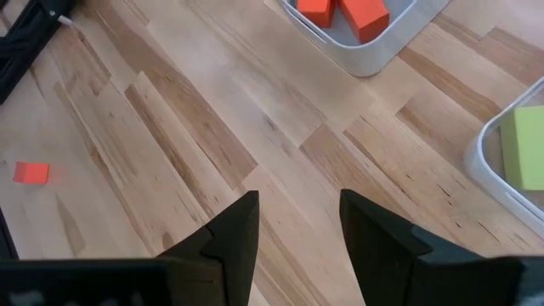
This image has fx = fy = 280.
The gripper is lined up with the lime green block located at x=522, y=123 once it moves 17.0 centimetres right and 0.6 centimetres up.
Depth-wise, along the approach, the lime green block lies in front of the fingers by 10.1 centimetres.
